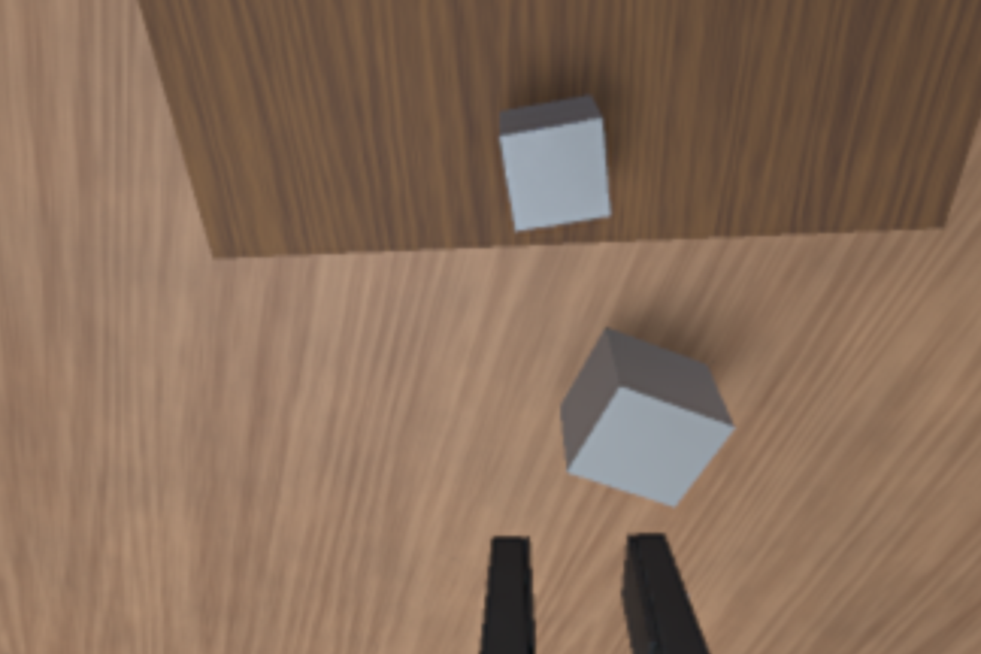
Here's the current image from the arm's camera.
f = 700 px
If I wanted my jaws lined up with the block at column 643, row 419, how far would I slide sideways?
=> From here, 5.1 centimetres right.
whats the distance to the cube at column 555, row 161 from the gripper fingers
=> approx 17.9 centimetres
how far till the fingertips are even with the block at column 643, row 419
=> Estimated 16.6 centimetres.
